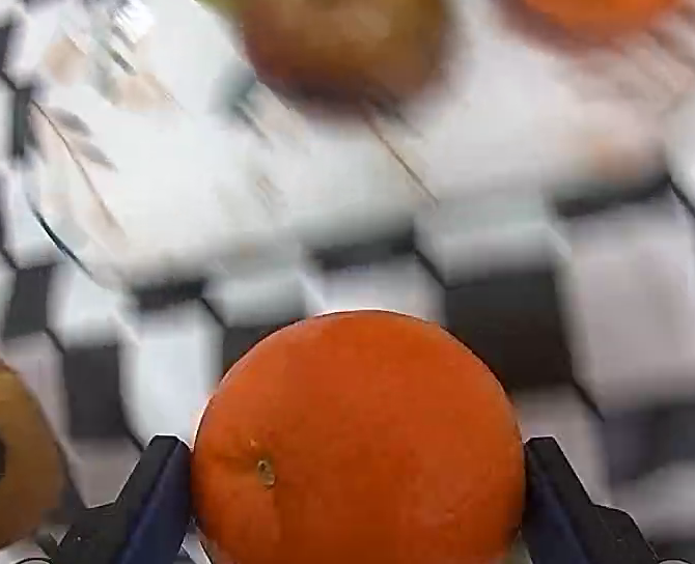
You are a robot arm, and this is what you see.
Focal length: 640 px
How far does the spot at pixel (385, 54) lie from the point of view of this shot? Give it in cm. That's 16.7 cm.
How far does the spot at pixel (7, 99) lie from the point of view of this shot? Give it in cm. That's 26.7 cm.
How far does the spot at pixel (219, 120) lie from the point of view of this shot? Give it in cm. That's 23.6 cm.
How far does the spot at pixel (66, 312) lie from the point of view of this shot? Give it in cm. That's 23.7 cm.
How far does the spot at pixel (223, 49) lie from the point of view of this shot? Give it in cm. That's 24.1 cm.
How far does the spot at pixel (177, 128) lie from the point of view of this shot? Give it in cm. That's 24.3 cm.
